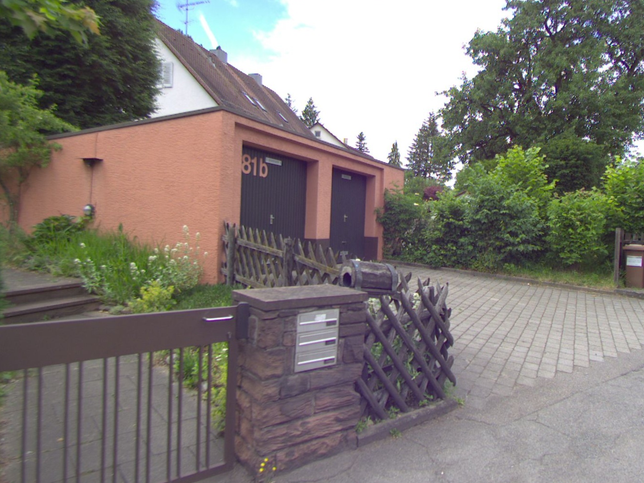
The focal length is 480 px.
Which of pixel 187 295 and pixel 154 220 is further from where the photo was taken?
pixel 154 220

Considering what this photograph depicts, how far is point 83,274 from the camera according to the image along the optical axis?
7.09 meters

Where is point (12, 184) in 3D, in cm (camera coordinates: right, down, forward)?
(-575, -103, 953)

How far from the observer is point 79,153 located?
858 centimetres

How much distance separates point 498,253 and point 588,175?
7541 mm

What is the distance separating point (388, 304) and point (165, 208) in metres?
3.69

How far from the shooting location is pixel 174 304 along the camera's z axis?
6.63 meters

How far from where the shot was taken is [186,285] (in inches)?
275

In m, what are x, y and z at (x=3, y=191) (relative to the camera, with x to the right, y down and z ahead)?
(-5.89, -0.90, 9.48)

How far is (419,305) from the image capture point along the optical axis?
697 cm

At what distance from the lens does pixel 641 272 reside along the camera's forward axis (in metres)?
9.68

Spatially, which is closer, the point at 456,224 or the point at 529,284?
the point at 529,284

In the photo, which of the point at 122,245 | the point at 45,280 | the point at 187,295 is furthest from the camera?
the point at 122,245

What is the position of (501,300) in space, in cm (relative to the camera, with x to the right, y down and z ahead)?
(307, 98, 790)

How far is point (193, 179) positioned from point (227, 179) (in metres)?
0.53

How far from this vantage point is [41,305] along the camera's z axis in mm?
6369

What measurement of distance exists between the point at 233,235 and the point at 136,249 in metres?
1.89

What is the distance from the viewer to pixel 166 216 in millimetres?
7594

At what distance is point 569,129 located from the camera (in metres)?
17.6

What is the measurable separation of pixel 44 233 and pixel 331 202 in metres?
5.26

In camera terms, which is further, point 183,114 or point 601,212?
point 601,212

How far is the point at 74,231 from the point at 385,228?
7.13 meters

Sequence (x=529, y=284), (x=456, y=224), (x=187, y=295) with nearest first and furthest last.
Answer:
(x=187, y=295) → (x=529, y=284) → (x=456, y=224)
